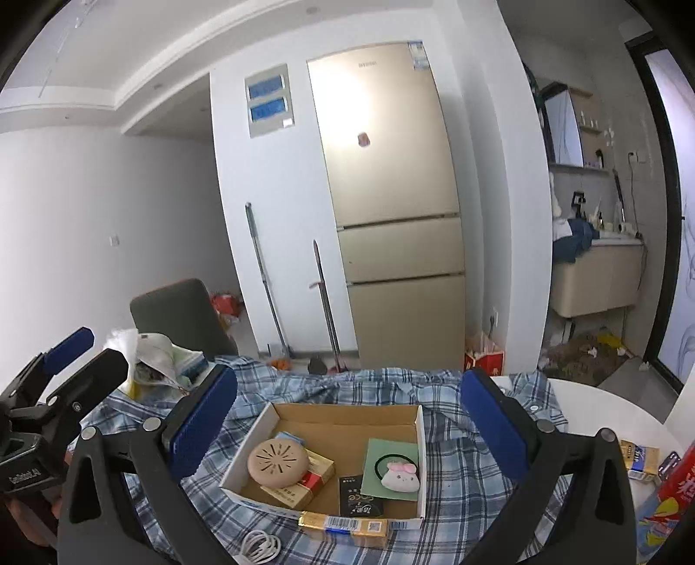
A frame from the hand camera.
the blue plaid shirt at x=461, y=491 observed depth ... 23.0 cm.
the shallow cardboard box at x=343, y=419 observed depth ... 38.0 cm.
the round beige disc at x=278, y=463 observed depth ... 27.8 cm.
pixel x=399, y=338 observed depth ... 121.7 cm.
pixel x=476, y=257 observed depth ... 152.1 cm.
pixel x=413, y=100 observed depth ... 85.5 cm.
